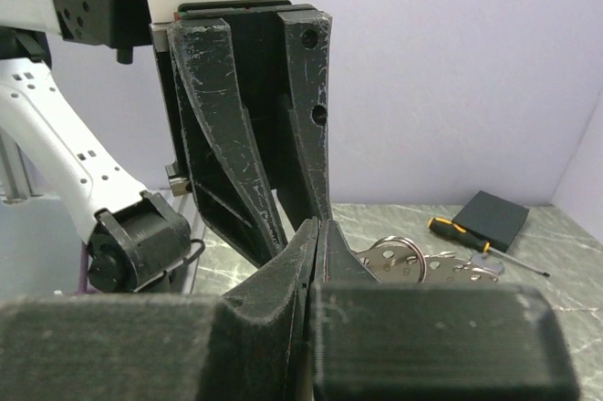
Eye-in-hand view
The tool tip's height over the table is 0.289 m.
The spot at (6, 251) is 0.000 m above the table.
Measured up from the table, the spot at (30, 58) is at 0.261 m.
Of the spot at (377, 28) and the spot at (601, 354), the spot at (377, 28) is higher.
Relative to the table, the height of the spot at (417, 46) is 0.287 m.
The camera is 0.375 m above the table.
